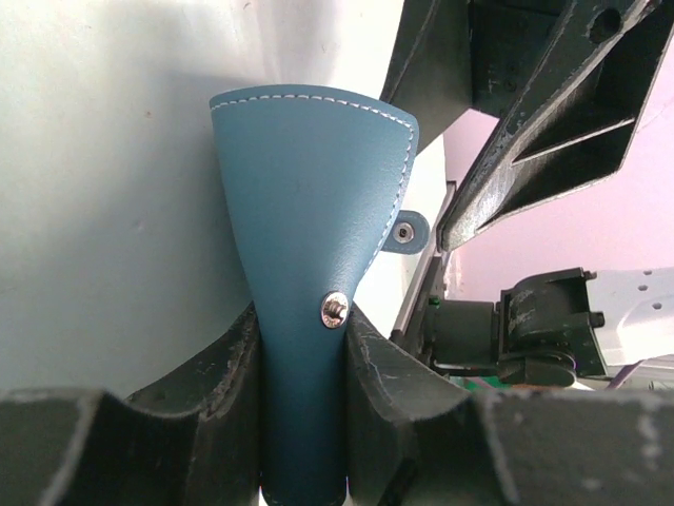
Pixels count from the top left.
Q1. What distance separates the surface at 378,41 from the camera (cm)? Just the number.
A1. 31.7

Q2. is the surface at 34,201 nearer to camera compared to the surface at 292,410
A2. Yep

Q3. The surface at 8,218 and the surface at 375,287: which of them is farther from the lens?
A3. surface at 375,287

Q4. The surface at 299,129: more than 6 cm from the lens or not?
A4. Yep

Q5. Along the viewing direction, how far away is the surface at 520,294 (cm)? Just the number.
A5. 41.0

